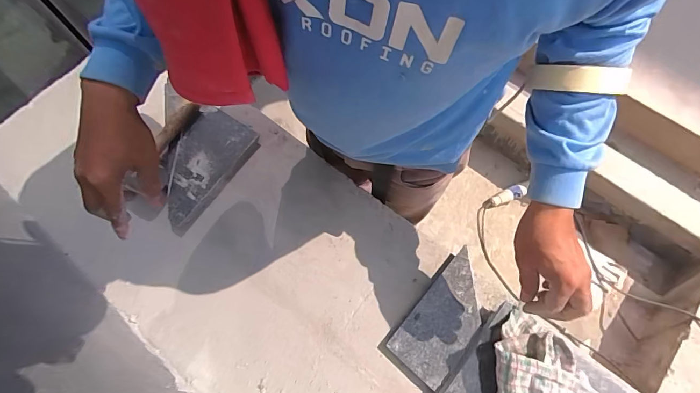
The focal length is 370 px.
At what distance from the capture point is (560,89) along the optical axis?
0.384 m

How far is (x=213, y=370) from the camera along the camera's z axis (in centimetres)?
58.1

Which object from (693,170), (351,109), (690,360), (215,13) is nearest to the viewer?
(215,13)

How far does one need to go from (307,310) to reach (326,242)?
0.381 feet

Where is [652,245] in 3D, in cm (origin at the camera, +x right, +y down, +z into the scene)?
(107.4, 17.3, 129.5)

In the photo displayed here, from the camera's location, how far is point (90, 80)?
39.8cm

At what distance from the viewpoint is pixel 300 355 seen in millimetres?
585

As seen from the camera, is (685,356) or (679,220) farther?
(679,220)

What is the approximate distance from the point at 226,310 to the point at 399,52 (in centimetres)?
52.6

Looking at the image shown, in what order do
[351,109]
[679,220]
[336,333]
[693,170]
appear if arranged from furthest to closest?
1. [693,170]
2. [679,220]
3. [336,333]
4. [351,109]

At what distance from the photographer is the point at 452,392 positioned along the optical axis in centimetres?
52.2

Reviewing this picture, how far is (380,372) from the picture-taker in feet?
1.869

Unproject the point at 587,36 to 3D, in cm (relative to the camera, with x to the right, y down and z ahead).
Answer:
(21.9, -14.8, 34.0)

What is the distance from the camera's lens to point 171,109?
0.741 metres

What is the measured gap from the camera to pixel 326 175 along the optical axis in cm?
69.9

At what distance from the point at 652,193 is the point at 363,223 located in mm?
1152

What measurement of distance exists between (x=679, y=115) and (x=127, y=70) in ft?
6.160

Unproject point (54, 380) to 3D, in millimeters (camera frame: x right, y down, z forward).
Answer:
(-292, 183, 373)

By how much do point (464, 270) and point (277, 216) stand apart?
33.5 cm

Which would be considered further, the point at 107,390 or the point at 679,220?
the point at 679,220

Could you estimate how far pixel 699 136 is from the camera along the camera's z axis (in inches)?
56.21

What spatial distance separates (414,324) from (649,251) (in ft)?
3.980

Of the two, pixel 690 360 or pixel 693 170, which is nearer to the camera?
pixel 690 360
